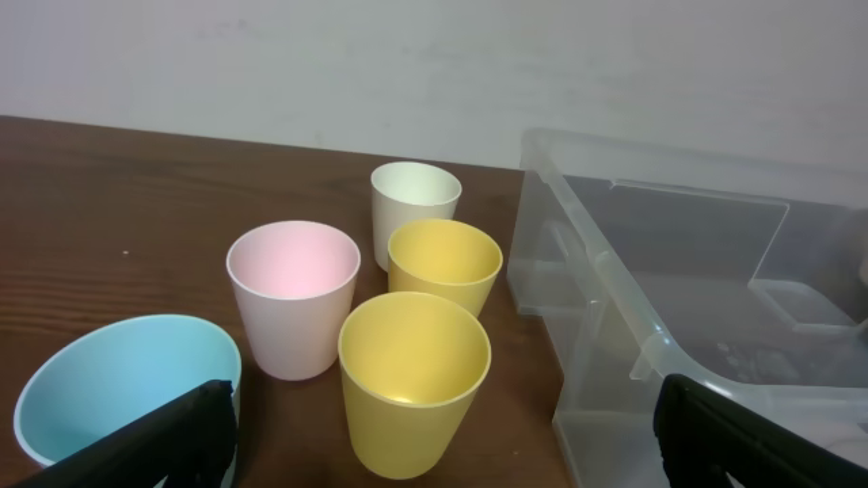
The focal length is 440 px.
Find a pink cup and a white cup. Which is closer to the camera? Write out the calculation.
Pink cup: at (293, 259), depth: about 29.4 cm
White cup: at (417, 189), depth: about 39.0 cm
Comparison: 29.4 < 39.0
Answer: pink cup
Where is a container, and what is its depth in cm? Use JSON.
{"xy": [688, 255], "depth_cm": 44.5}
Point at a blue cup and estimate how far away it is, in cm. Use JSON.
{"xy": [145, 358], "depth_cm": 20.8}
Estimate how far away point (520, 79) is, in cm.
55.9
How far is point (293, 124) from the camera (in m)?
0.564
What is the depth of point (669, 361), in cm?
16.1
